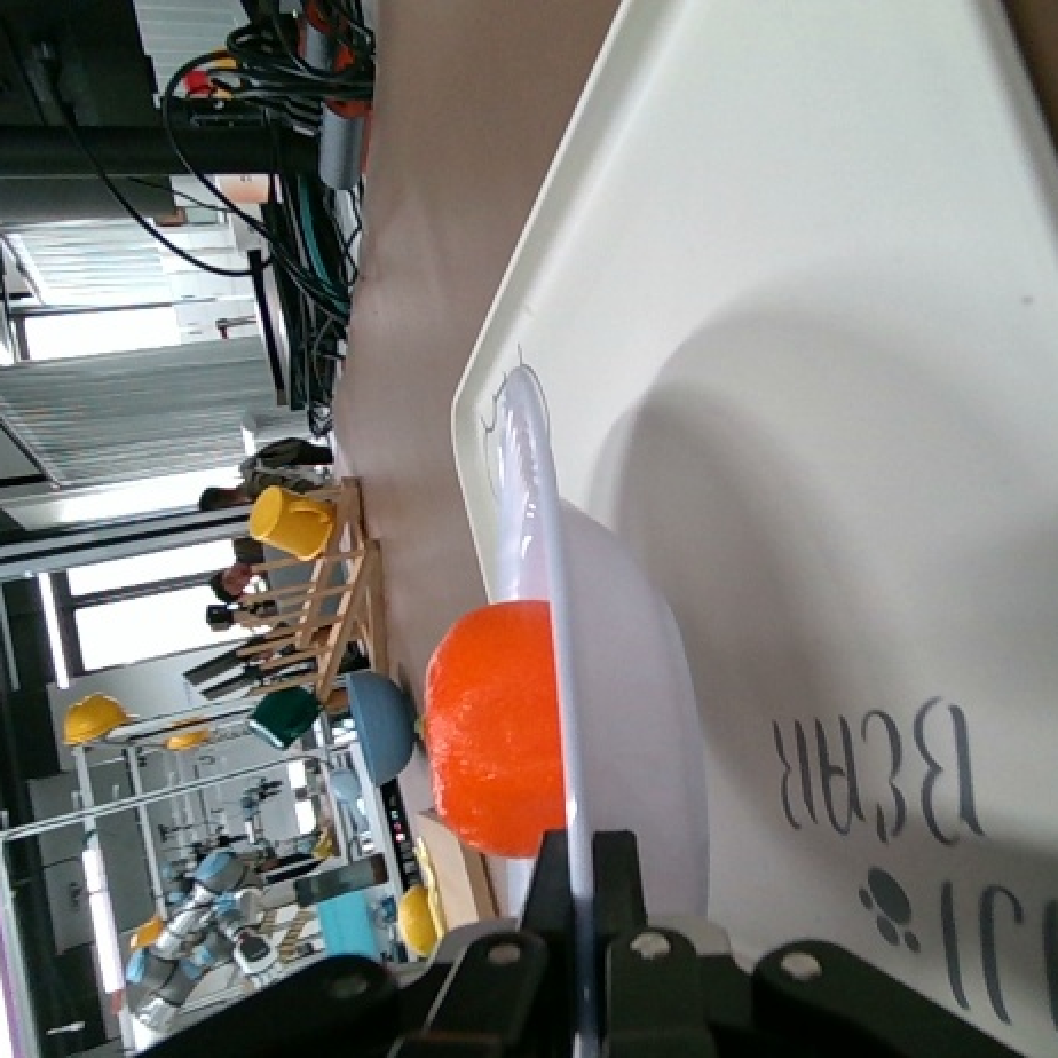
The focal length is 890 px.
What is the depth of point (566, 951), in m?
0.130
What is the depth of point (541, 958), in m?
0.116
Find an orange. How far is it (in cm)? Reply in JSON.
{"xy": [493, 724], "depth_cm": 20.3}
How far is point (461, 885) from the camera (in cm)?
79.8
